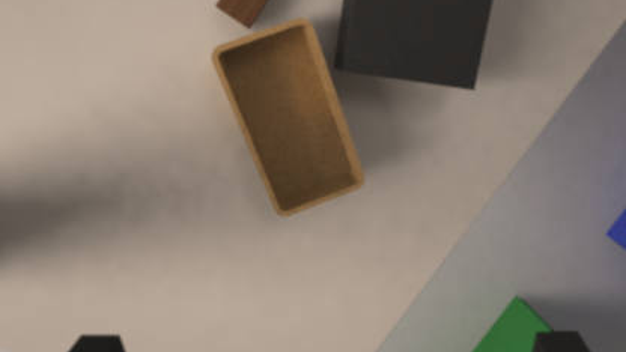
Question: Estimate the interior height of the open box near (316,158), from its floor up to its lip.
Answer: 3.8 cm.

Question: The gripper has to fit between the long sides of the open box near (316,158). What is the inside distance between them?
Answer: 7.3 cm.

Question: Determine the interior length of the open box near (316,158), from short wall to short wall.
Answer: 14.1 cm.

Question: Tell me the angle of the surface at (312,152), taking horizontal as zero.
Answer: 0°.

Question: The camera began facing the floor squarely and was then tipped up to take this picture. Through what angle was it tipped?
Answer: 18°.

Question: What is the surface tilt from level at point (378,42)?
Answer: 0°.

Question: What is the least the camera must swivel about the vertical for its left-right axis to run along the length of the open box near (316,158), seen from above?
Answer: 70°.

